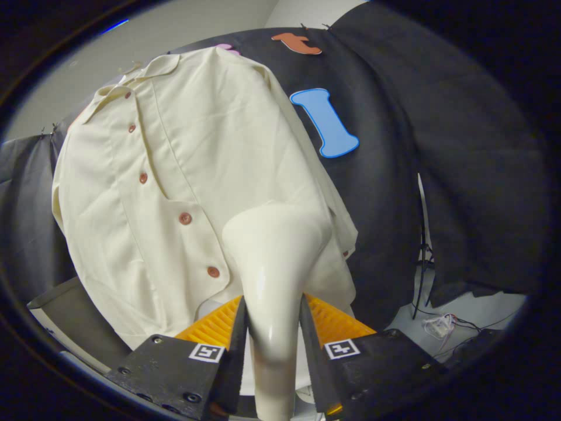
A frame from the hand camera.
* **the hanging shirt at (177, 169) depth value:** 19.6 centimetres
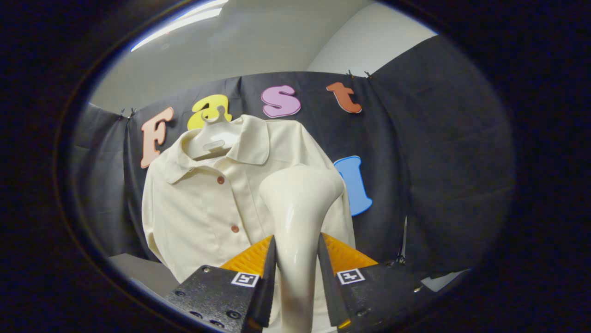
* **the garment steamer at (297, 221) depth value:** 12.4 centimetres
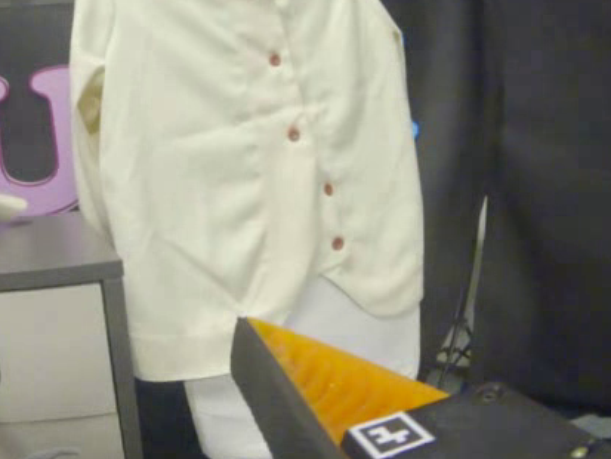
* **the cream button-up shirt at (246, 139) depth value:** 50.7 centimetres
